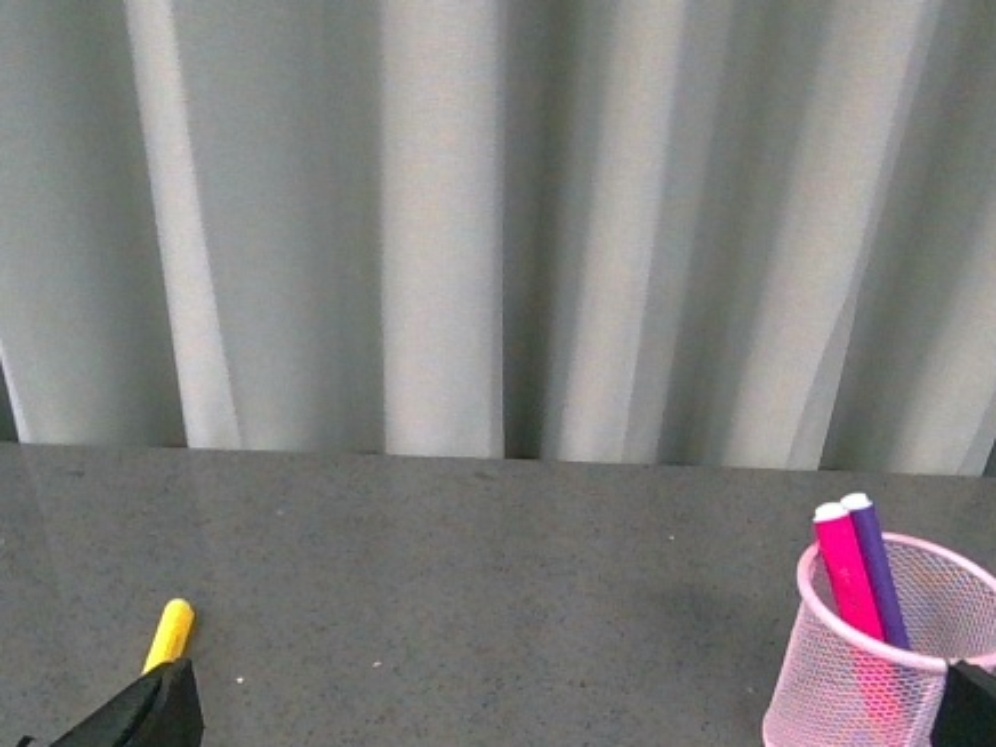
1. How far is the purple pen at column 864, row 515 beyond where the jaws currently end, along the gripper axis?
25.3 centimetres along the approach axis.
2. How far ahead, along the approach direction, is the yellow marker at column 172, row 631 from the gripper fingers?
Roughly 29.8 centimetres.
3. Do you need to move left to be aligned with the yellow marker at column 172, row 631? (yes/no)
Yes
4. For the purple pen at column 864, row 515, what's the left/right correction for the gripper?
Estimate: 15.6 centimetres right.
